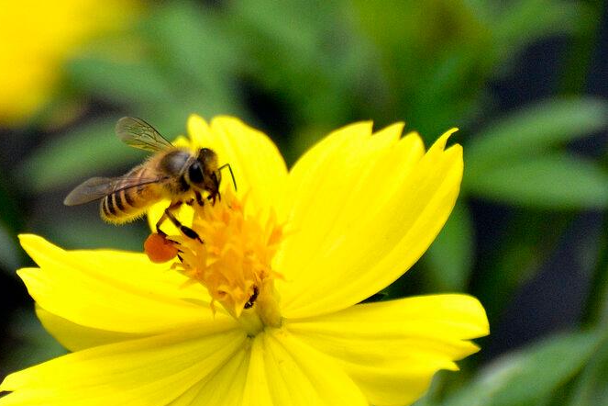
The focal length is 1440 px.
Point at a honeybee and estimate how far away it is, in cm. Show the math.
Location: (153, 179)
Endpoints: (67, 196), (230, 168)
Size in pixels = sqrt((230 - 67)**2 + (196 - 168)**2) = 165 px
True size ~ 1.4 cm
Depth = focal length * true size / size in pixels = 1440 * 1.4 / 165 = 12.2 cm
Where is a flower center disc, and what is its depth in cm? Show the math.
Location: (235, 260)
Endpoints: (207, 203), (262, 326)
Size in pixels = sqrt((262 - 207)**2 + (326 - 203)**2) = 135 px
True size ~ 1.1 cm
Depth = focal length * true size / size in pixels = 1440 * 1.1 / 135 = 11.7 cm
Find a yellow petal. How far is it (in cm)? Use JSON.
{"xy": [110, 382], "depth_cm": 11.5}
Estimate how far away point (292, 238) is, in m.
0.125
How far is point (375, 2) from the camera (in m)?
0.163
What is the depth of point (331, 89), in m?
0.173
